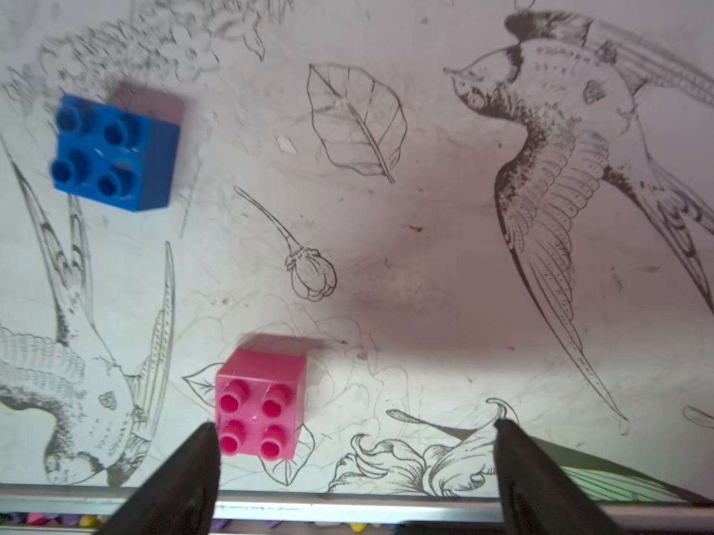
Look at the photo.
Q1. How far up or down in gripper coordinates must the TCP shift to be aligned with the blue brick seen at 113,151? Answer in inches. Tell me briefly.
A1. It's 2.4 inches up in the gripper's frame.

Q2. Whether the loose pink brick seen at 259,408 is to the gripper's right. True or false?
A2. false

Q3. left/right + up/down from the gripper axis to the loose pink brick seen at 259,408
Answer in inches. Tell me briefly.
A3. Shift 1.5 inches left and 0.8 inches down.

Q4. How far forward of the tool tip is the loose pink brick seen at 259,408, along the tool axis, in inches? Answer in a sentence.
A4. Measured along the approach axis, the fingertips are short of the loose pink brick seen at 259,408 by 1.1 inches.

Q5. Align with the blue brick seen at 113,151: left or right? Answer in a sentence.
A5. Measured against the claw, the blue brick seen at 113,151 lies left.

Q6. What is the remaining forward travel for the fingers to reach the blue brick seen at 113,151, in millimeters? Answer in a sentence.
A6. Moving straight along its axis, the tool tip reaches the level of the blue brick seen at 113,151 after 58 millimeters.

